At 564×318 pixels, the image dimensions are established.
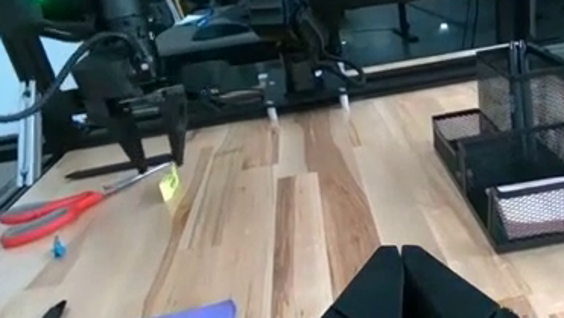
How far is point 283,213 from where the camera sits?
18.41 inches

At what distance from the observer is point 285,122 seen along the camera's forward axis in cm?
70.4

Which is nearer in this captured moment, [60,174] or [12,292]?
[12,292]

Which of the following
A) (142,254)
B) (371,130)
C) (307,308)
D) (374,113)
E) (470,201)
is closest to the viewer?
(307,308)

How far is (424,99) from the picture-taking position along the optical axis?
0.682 meters

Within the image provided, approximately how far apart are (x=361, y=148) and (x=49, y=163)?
0.430 meters

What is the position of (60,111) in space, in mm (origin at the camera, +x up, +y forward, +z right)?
(64, 735, -301)

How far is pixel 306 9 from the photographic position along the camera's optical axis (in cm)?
69.5

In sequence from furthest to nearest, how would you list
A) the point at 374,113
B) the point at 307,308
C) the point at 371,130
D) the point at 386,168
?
1. the point at 374,113
2. the point at 371,130
3. the point at 386,168
4. the point at 307,308

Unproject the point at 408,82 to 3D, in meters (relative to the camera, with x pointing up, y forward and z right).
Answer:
(0.114, 0.731, 0.190)

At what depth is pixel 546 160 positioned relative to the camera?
424mm

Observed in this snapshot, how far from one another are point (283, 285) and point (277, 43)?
0.439 meters

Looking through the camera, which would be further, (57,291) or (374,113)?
(374,113)

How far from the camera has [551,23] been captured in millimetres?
3374

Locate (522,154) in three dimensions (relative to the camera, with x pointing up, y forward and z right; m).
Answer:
(0.005, 0.427, 0.219)

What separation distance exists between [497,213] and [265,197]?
0.239 meters

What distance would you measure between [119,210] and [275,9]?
1.059ft

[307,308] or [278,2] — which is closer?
[307,308]

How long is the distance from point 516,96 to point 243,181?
0.958 feet

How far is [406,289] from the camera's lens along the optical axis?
0.269 ft

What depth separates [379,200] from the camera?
1.492ft

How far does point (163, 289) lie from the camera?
396mm

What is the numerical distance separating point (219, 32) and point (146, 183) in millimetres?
536
